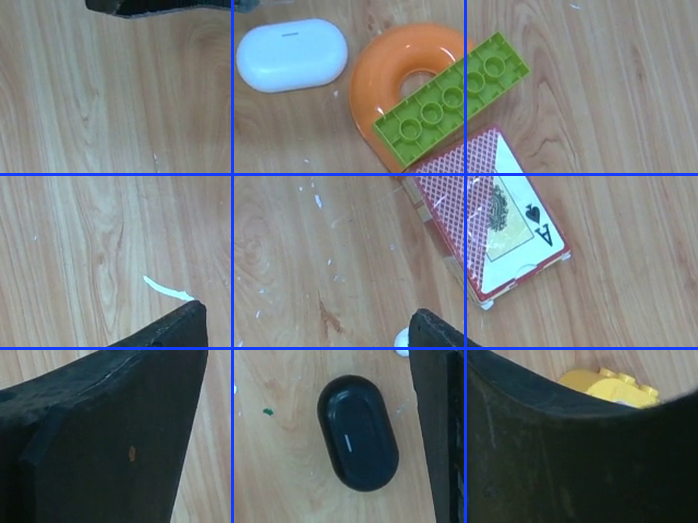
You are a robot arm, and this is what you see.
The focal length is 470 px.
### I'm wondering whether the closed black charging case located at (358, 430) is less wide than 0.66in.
No.

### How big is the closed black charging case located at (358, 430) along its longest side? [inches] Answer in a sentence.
I make the closed black charging case located at (358, 430) about 2.6in.

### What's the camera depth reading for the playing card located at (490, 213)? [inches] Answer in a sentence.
I'd estimate 10.9in.

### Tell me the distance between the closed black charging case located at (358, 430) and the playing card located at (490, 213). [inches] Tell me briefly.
roughly 5.8in

